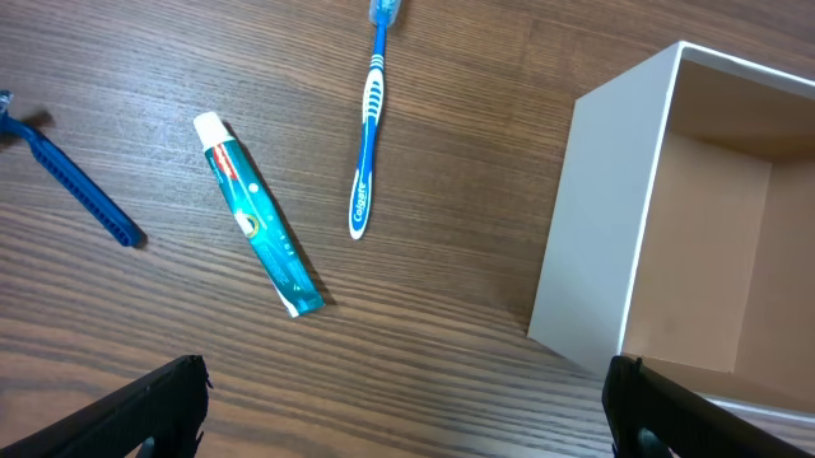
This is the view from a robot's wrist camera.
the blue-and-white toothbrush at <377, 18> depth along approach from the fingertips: 10 inches
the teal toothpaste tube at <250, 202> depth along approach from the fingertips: 7 inches
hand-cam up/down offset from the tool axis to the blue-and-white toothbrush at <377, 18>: Up by 3 inches
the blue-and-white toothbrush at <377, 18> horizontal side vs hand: Left
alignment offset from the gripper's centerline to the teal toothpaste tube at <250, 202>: Left by 4 inches / down by 1 inch
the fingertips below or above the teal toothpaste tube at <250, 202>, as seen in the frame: Below
